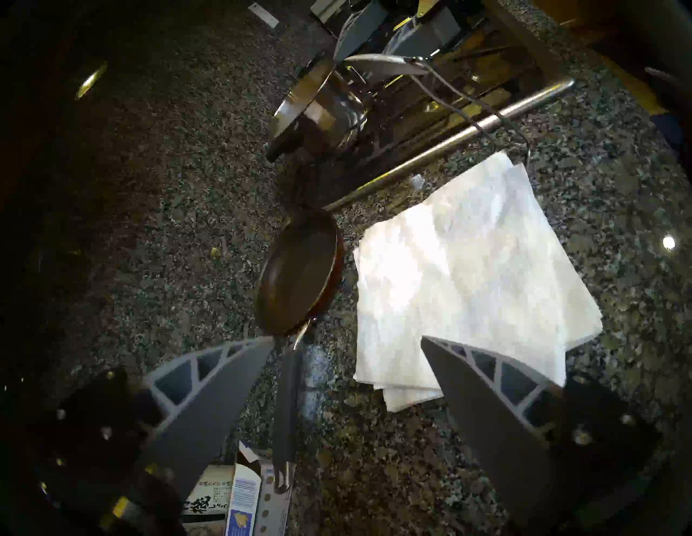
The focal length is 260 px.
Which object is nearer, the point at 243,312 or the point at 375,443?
the point at 375,443

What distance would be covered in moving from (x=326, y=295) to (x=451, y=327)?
18.3 centimetres

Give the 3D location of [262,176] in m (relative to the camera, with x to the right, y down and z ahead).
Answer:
(-0.193, -0.217, 0.596)

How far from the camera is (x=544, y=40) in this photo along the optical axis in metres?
0.267

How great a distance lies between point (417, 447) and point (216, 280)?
414mm

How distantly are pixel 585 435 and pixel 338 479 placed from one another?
28.8 cm

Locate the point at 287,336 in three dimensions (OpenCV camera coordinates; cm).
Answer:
(-7.8, 9.0, 34.9)

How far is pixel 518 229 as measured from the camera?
177 mm

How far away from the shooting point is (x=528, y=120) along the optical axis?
0.256 metres

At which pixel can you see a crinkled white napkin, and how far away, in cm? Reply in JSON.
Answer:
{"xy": [460, 269], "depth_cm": 20.3}

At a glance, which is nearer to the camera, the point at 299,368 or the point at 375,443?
the point at 375,443

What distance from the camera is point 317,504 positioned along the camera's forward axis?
252 mm

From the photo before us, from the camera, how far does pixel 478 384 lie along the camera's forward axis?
75 millimetres

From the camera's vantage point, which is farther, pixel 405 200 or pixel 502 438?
pixel 405 200

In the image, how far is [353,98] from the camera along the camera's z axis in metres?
0.414

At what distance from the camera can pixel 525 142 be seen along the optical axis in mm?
251

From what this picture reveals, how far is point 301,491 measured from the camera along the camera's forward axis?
0.274 metres

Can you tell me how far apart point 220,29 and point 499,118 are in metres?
0.774
